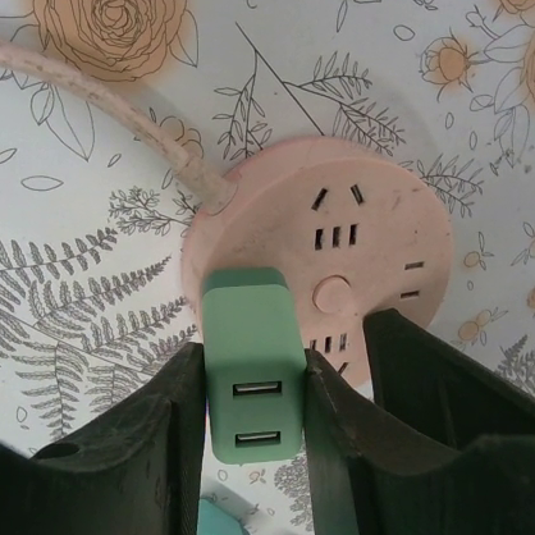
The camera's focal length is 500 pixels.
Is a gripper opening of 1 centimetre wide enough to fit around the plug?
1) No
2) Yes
1
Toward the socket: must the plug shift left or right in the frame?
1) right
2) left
1
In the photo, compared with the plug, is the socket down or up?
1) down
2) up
2
